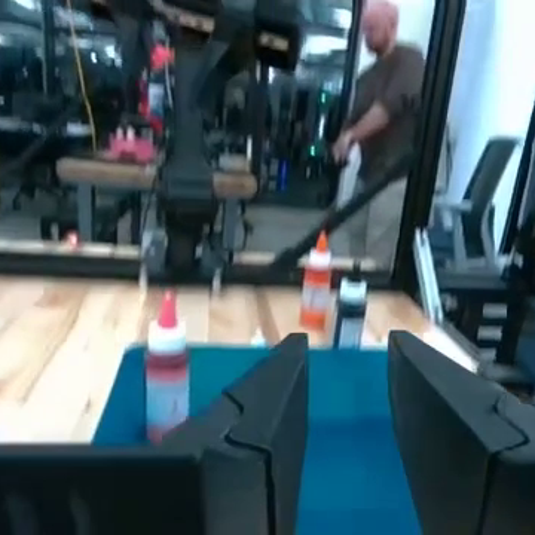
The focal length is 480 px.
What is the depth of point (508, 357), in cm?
88.6
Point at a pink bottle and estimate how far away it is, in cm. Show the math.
Location: (167, 351)
Edge pixels: (144, 367), (187, 366)
Apparent size = sqrt((187 - 144)^2 + (367 - 366)^2) = 43 px
True size: about 3.1 cm
Distance from the camera = focal length * true size / apparent size = 480 * 3.1 / 43 = 34.6 cm
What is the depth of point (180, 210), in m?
0.693
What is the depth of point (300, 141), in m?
4.139
